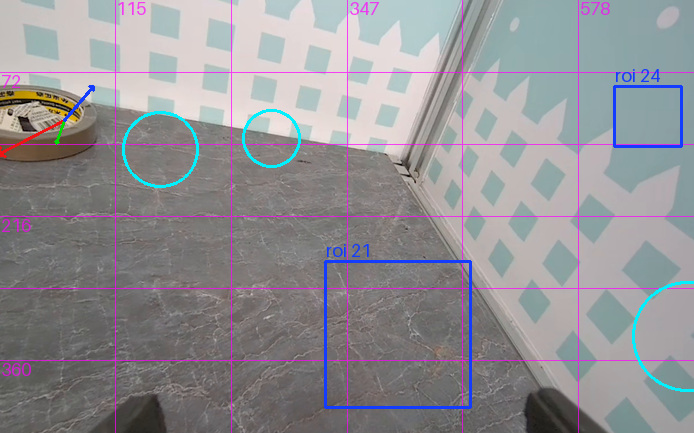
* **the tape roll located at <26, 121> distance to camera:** 337 millimeters.
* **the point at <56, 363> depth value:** 205 millimeters.
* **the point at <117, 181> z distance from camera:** 332 millimeters.
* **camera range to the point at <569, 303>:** 349 millimeters.
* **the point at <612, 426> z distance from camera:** 304 millimeters.
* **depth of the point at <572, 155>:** 361 millimeters.
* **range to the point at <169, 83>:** 478 millimeters.
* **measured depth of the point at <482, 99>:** 488 millimeters.
